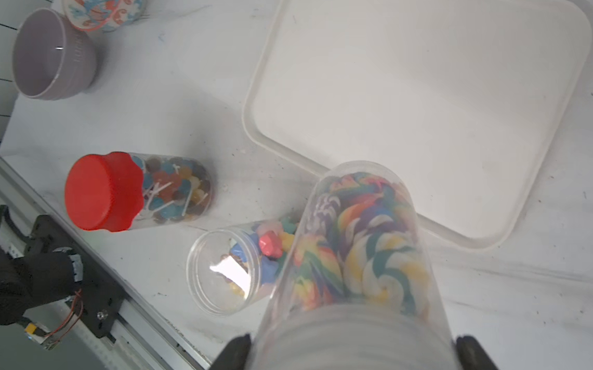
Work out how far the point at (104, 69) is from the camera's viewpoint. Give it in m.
The camera is 0.548 m from the point at (104, 69).

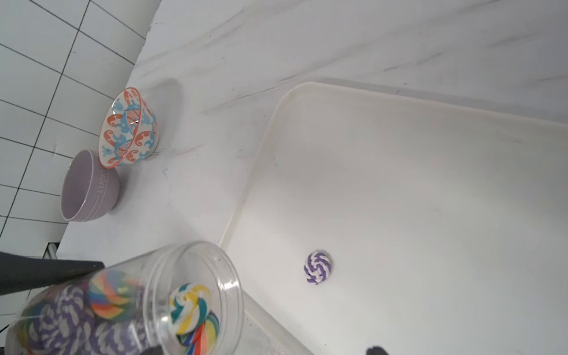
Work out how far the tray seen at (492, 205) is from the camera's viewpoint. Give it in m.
The camera is 0.209 m from the tray seen at (492, 205).

